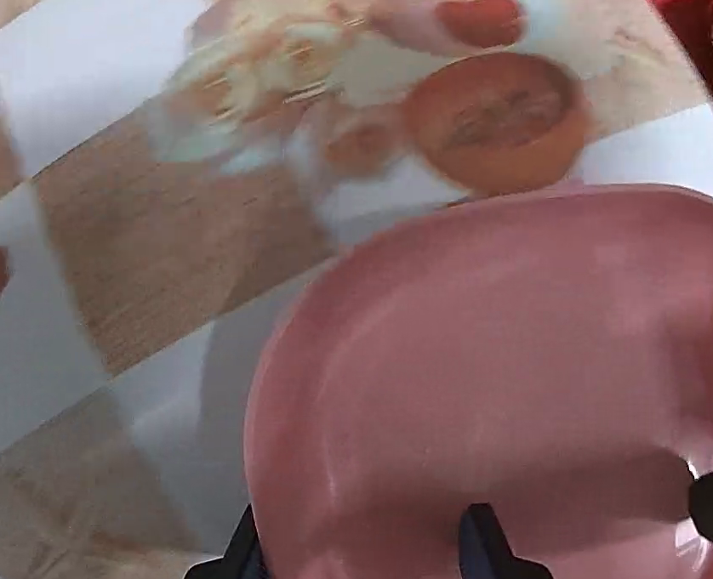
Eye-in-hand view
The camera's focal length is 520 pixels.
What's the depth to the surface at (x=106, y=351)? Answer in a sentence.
The camera sees the surface at (x=106, y=351) at a depth of 124 millimeters.
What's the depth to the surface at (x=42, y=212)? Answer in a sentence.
The camera sees the surface at (x=42, y=212) at a depth of 127 millimeters.
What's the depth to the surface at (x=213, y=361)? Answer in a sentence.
The camera sees the surface at (x=213, y=361) at a depth of 125 millimeters.
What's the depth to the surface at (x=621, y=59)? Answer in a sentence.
The camera sees the surface at (x=621, y=59) at a depth of 141 millimeters.
